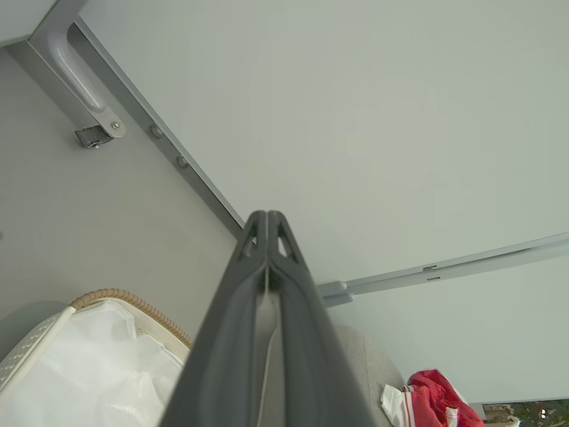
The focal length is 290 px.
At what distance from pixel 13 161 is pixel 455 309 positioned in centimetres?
118.5

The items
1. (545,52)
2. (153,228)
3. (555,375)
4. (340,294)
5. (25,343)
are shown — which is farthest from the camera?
(555,375)

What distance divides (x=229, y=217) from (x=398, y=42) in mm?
623

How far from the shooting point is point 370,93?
55.0 centimetres

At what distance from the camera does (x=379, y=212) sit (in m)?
0.740

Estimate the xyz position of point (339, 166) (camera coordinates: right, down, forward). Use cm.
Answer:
(12.5, -10.8, 66.3)

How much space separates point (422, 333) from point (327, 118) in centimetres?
87.5

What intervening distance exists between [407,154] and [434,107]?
0.348 feet

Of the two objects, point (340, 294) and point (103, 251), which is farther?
point (340, 294)

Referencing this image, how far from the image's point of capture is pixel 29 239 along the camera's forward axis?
40.2 centimetres

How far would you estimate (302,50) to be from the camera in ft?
1.676

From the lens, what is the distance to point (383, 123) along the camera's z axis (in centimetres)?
58.7

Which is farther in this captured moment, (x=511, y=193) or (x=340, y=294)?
(x=340, y=294)

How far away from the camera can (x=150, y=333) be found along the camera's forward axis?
0.415 meters

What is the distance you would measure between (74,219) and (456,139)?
739mm

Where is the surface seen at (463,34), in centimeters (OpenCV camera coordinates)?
(28.9, -29.0, 46.8)

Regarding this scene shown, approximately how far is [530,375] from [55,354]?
1567 millimetres

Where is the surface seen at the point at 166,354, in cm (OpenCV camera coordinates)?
(-18.6, 22.4, 44.4)

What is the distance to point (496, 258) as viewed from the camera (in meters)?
0.807

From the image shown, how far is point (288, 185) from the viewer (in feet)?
2.341

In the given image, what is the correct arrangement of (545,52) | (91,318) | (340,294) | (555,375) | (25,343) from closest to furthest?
(25,343) < (91,318) < (545,52) < (340,294) < (555,375)

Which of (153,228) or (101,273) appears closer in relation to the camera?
(101,273)

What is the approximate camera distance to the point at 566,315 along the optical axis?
2.984ft
